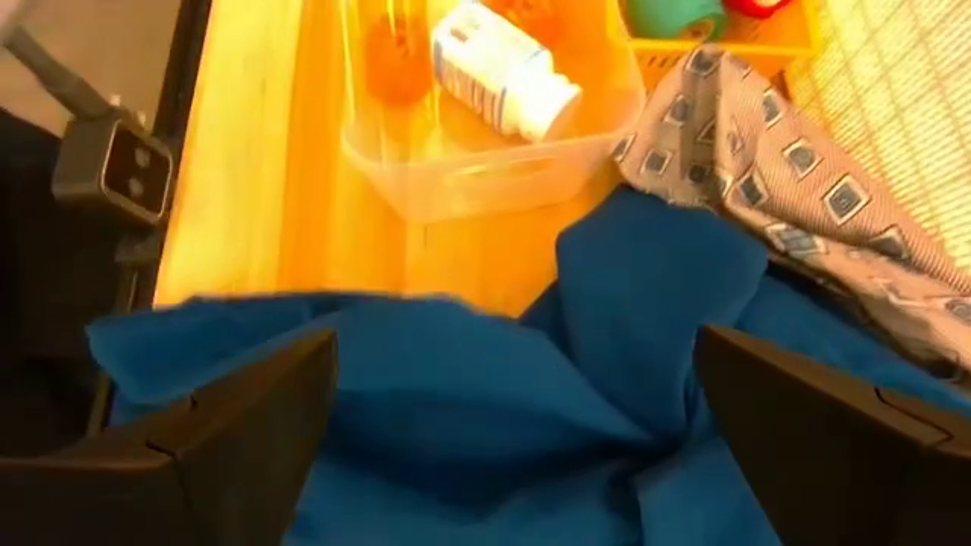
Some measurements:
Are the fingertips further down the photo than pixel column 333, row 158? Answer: yes
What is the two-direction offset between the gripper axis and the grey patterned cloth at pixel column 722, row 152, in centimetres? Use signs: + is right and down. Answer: [10.2, -2.7]
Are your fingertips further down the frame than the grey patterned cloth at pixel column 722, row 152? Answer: yes
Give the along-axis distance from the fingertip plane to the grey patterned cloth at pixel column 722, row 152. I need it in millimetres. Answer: 139
